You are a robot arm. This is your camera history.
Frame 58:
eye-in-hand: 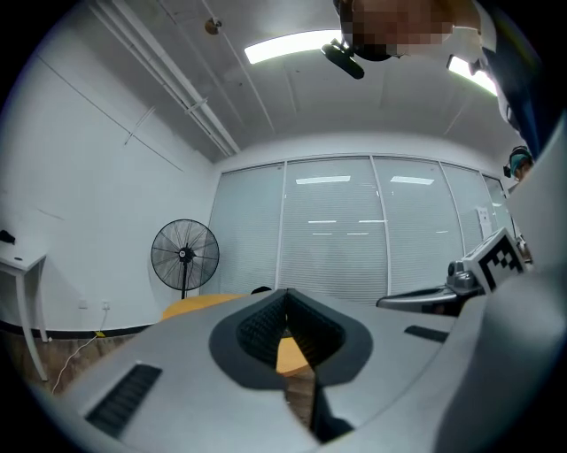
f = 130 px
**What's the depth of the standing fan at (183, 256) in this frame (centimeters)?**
Around 124 centimetres.

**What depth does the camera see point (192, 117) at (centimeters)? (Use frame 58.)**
Its depth is about 121 centimetres.

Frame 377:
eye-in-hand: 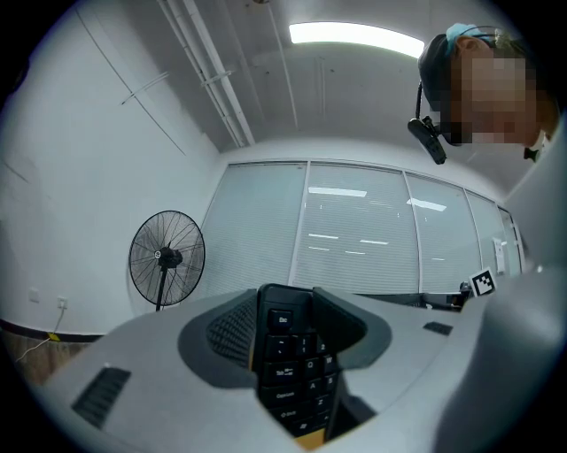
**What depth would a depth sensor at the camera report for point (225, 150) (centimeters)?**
Point (225, 150) sits about 144 centimetres away.

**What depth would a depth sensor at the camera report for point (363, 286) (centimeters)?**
That's 84 centimetres.

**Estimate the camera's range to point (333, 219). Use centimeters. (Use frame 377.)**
Point (333, 219) sits about 103 centimetres away.

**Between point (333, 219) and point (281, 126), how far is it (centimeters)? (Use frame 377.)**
That's roughly 137 centimetres.

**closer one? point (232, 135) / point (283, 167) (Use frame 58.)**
Point (283, 167) is closer to the camera.

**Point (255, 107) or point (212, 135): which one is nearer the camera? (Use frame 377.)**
Point (212, 135), by the look of it.

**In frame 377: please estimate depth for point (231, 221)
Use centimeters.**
Roughly 112 centimetres from the viewpoint.

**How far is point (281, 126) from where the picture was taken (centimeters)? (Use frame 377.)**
Close to 148 centimetres.

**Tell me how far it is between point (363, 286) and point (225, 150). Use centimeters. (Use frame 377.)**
Close to 199 centimetres.

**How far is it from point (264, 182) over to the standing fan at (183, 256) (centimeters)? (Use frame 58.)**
About 130 centimetres apart.

